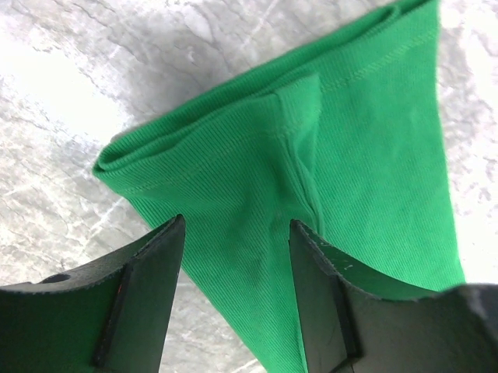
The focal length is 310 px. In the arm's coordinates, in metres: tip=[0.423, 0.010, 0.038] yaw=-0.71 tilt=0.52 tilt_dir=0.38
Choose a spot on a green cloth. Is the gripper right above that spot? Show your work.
Green cloth: pixel (324, 137)
Going straight down, the gripper lands at: (227, 204)
Offset right in the image ≈ 0.056 m
Offset up in the image ≈ 0.033 m
Image right, in the arm's axes = (cos(yaw), sin(yaw)) = (cos(-0.71), sin(-0.71)) = (0.758, -0.652)
Image up, in the arm's axes = (-sin(yaw), cos(yaw)) = (0.652, 0.758)
Move = offset right × image right + offset up × image up = 0.056 × (0.758, -0.652) + 0.033 × (0.652, 0.758) = (0.064, -0.011) m
New position = tip + move = (0.423, 0.010) + (0.064, -0.011) = (0.487, -0.001) m
Distance to move = √(0.064² + (-0.011)²) = 0.065 m
Lined up (within 0.02 m)? 0.065 ≥ 0.02, so no
